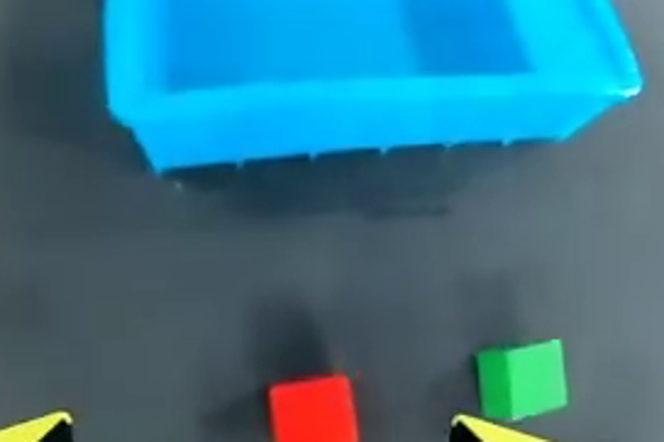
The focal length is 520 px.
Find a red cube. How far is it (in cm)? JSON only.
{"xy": [313, 418], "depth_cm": 18.6}
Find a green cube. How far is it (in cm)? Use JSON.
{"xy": [523, 379], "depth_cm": 19.1}
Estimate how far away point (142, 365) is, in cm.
21.6
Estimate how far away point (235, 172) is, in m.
0.238
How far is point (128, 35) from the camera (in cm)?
17.7
